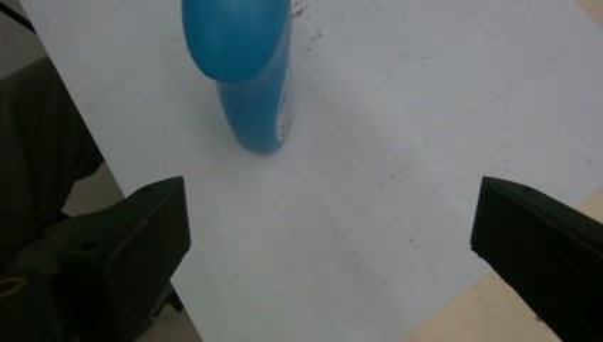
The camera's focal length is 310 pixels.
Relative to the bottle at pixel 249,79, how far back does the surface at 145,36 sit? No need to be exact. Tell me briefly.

Roughly 159 mm farther from the camera.

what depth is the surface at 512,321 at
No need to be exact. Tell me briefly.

I'd say 280 mm.

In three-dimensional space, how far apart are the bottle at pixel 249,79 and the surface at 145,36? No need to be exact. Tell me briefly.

I get 227 mm.

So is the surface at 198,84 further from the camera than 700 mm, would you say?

no

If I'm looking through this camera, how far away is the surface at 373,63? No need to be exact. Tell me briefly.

Roughly 315 mm from the viewpoint.

